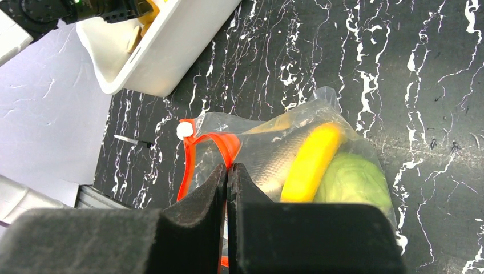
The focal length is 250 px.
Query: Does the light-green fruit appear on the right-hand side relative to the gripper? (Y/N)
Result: Y.
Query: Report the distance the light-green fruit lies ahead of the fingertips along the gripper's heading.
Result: 1.6 inches.
